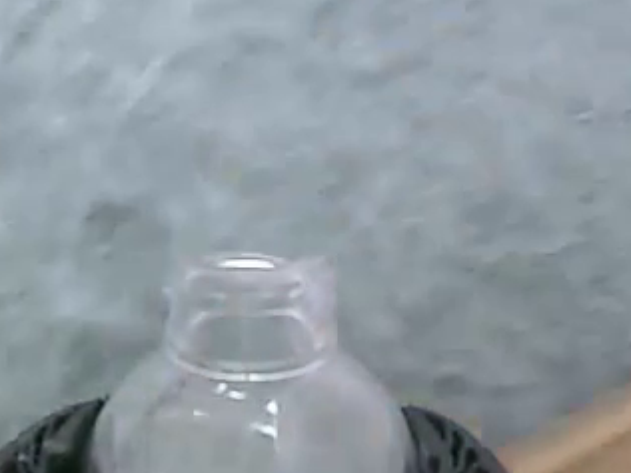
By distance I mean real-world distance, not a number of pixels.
straight-line distance the point at 404,282 to the point at 2,24: 14.4cm
sensor-to-point at 114,132 distance: 27.1cm
the point at 112,350 depth from viewpoint: 24.8cm
the point at 404,282 depth from viewpoint: 27.9cm
the point at 2,24 camera distance: 27.3cm
est. distance the point at 114,132 to the point at 22,144: 2.7cm
depth reading for the point at 236,154: 27.9cm
depth at the point at 426,330: 27.5cm
